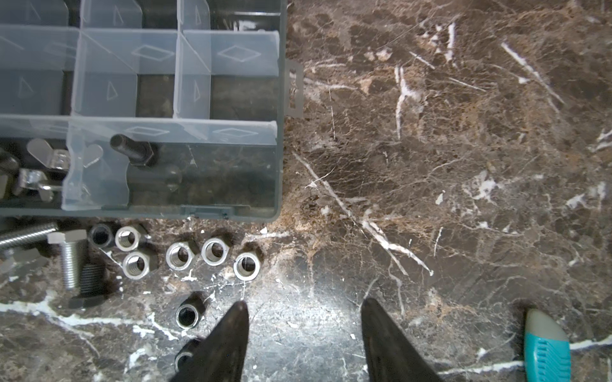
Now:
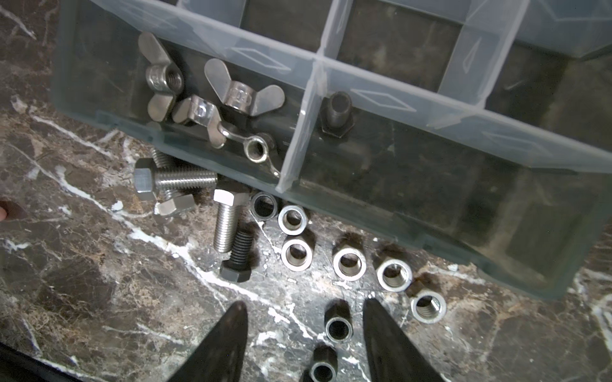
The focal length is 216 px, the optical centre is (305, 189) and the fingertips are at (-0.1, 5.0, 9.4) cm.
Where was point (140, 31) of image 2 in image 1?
out of view
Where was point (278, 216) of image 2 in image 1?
[114, 240]
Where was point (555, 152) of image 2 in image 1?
[252, 130]
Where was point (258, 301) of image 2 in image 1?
[122, 324]
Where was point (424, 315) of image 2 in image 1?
[247, 274]
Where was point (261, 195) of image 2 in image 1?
[96, 227]
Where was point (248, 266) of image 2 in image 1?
[102, 294]
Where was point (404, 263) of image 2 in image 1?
[218, 239]
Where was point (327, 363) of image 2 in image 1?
[186, 352]
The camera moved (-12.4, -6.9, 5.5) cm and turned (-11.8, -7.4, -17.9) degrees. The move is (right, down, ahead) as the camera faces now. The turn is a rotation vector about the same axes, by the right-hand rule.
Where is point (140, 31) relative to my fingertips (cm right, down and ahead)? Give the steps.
In image 1: out of view, so can't triangulate
Depth: about 15.8 cm
Right of the camera: about -12.2 cm
Down from the camera: about -10.9 cm
Offset = (right, down, depth) - fingertips = (-12.2, -10.9, 15.8) - (-0.1, 5.0, 9.4) = (-12.1, -15.9, 6.4) cm
Would closing now pinch that exact spot? no
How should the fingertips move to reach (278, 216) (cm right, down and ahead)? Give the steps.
In image 1: (114, 240)
Lens distortion: small
Corrected for the turn = (114, 240) rotated by (11.8, 7.4, 17.9) degrees = (159, 142)
Shift in x = 159 - 278 = -119 px
Pixels from centre = 159 - 305 = -146 px
Depth = (focal length * move right - pixels from centre * move ahead) / shift = (216 * (-12.4) - (-146) * 5.5) / (-119) = (-2678.4 - (-803)) / (-119) = -1875.4 / (-119) = 15.8 cm
Right of the camera = (x - centre x) * depth / focal length = (278 - 305) * 15.8 / 216 = -2.0 cm
Down from the camera = (y - centre y) * depth / focal length = (216 - 189) * 15.8 / 216 = 2.0 cm
Offset = (right, down, depth) - fingertips = (-2.0, 2.0, 15.8) - (-0.1, 5.0, 9.4) = (-1.9, -3.0, 6.4) cm
Would closing now pinch that exact spot? no
